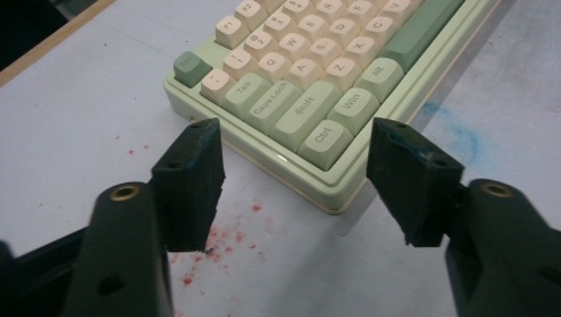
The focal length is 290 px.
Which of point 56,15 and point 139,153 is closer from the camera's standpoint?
point 139,153

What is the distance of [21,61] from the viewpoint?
0.367 metres

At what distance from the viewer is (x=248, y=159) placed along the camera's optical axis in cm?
17.3

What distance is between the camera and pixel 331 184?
0.424 feet

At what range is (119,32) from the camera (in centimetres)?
30.6

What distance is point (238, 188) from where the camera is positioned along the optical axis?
6.53 inches

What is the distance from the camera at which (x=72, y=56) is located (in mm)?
306

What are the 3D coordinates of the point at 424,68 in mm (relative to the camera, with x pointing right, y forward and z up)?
(75, 150, 48)

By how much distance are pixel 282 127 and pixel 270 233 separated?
0.178 ft

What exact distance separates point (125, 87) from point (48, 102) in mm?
86

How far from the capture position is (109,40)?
0.303 meters

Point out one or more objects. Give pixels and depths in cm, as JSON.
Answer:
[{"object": "Ctrl key", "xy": [322, 140], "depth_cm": 13.4}]

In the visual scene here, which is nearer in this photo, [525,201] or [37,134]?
[525,201]

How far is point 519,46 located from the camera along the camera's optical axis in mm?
166

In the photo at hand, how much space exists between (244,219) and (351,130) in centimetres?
7.3

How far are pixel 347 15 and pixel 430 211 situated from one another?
5.48 inches

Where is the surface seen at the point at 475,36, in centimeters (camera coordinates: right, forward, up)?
(12.2, 17.8, 7.7)

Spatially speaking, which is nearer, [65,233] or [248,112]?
[248,112]
